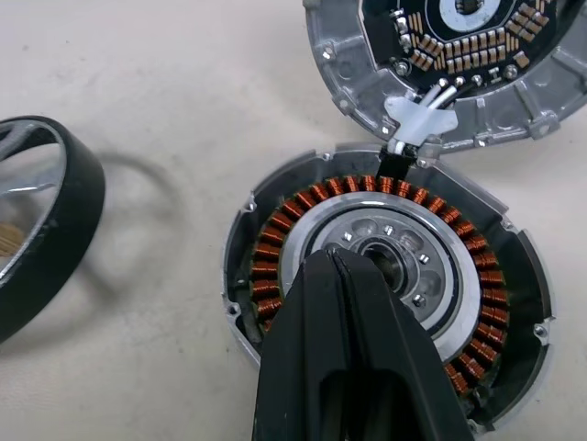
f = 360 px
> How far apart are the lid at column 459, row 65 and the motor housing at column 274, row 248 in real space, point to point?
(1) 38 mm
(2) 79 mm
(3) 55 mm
(2)
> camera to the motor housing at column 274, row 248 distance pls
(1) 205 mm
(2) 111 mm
(2)
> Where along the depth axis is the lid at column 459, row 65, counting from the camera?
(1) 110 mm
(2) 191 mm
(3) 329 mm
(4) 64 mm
(1)
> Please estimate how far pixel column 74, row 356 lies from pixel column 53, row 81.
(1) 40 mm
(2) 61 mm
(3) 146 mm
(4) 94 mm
(3)
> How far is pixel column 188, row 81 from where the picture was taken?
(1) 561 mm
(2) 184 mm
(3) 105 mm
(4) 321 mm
(2)
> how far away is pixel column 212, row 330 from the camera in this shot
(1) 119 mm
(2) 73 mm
(1)
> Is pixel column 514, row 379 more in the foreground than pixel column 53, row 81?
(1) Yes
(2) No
(1)
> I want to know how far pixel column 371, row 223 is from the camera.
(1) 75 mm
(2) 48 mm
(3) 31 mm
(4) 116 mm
(4)
